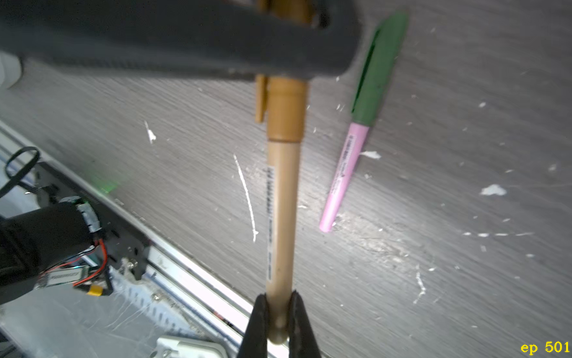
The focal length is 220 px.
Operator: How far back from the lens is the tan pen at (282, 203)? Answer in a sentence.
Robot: The distance from the camera to the tan pen at (282, 203) comes out to 2.8 inches.
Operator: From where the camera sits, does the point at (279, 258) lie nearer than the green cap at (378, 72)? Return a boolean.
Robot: True
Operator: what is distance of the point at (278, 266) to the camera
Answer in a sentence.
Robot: The point at (278, 266) sits 3.0 inches from the camera.
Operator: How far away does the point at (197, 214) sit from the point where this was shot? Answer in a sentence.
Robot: The point at (197, 214) lies at roughly 8.8 inches from the camera.
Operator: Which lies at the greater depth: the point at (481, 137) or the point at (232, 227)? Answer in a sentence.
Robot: In terms of distance to the camera, between the point at (481, 137) and the point at (232, 227) the larger belongs to the point at (232, 227).
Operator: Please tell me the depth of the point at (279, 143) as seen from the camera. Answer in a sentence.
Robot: The depth of the point at (279, 143) is 2.6 inches.
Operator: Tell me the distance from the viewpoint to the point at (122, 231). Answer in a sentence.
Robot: The point at (122, 231) is at a depth of 10.0 inches.
